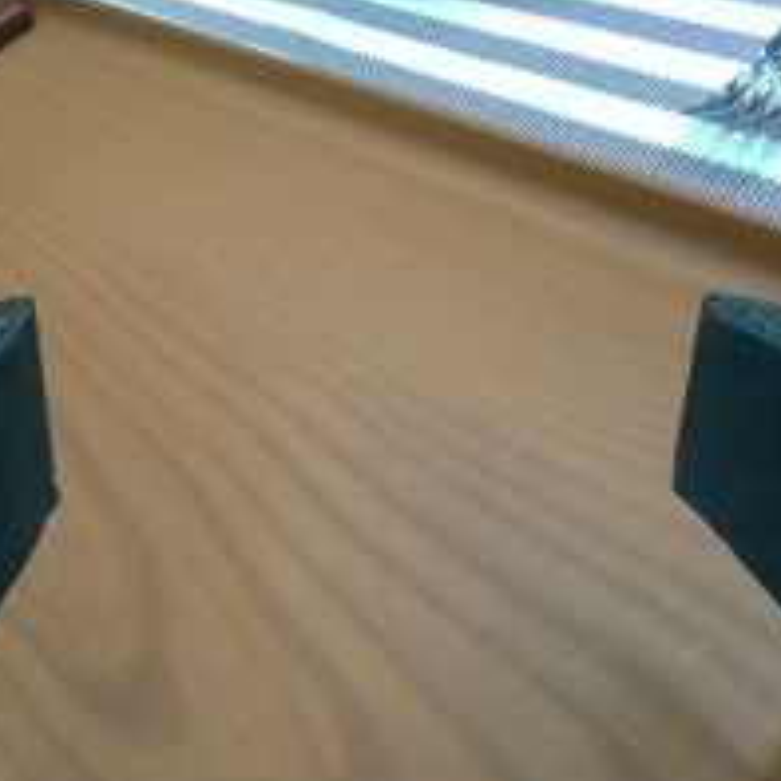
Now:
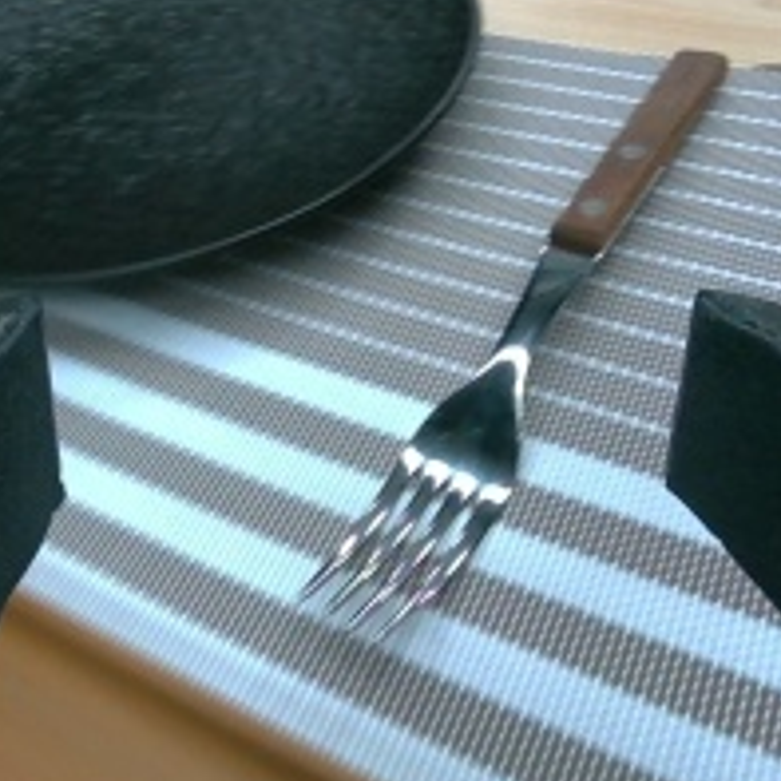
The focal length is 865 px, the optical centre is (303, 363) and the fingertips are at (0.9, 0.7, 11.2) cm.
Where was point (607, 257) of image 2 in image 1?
out of view
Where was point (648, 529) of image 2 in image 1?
out of view
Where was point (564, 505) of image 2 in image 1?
out of view
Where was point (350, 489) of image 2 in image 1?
[715, 71]
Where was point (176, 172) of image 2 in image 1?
out of view
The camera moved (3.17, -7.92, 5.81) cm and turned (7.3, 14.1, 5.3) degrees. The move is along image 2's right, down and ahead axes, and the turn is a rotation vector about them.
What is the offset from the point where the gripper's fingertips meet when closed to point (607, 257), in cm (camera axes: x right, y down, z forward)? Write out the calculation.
Match in image 1: out of view, so can't triangulate
Depth ≈ 21.9 cm
Right of the camera = (x - centre x) · depth / focal length = (607 - 303) · 21.9 / 865 = 7.7 cm
Down from the camera = (y - centre y) · depth / focal length = (257 - 363) · 21.9 / 865 = -2.7 cm
From the fingertips = (right, down, depth) - fingertips = (7.7, -2.7, 21.9) - (0.9, 0.7, 11.2) = (6.8, -3.4, 10.7) cm
Between the fingers? no
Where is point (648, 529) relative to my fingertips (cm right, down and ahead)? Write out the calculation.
Match in image 1: out of view, so can't triangulate
Depth ≈ 17.0 cm
Right of the camera = (x - centre x) · depth / focal length = (648 - 303) · 17.0 / 865 = 6.8 cm
Down from the camera = (y - centre y) · depth / focal length = (529 - 363) · 17.0 / 865 = 3.3 cm
From the fingertips = (right, down, depth) - fingertips = (6.8, 3.3, 17.0) - (0.9, 0.7, 11.2) = (5.9, 2.6, 5.8) cm
Between the fingers? no
